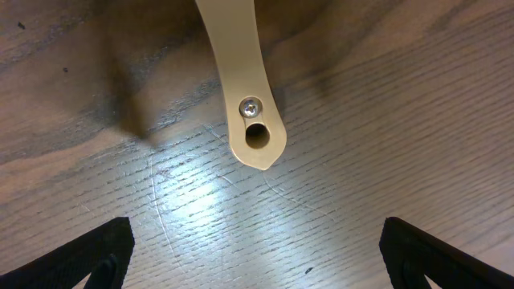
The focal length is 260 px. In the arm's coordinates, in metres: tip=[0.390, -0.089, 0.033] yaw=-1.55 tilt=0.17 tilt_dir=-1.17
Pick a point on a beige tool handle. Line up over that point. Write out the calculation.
Beige tool handle: at (258, 137)
Going straight down, the gripper lands at: (241, 180)
Gap right in the picture ≈ 0.006 m
Gap up in the picture ≈ 0.028 m
Picture right, in the arm's axes = (cos(yaw), sin(yaw)) = (cos(-1.55), sin(-1.55)) = (0.021, -1.000)
Picture up, in the arm's axes = (-sin(yaw), cos(yaw)) = (1.000, 0.021)
Move = gap right · picture right + gap up · picture up = 0.006 · (0.021, -1.000) + 0.028 · (1.000, 0.021) = (0.028, -0.005) m
New position = tip + move = (0.390, -0.089) + (0.028, -0.005) = (0.418, -0.094) m
Distance to move = √(0.028² + (-0.005)²) = 0.028 m
Lined up to begin with (within 0.02 m)? 0.028 ≥ 0.02, so no
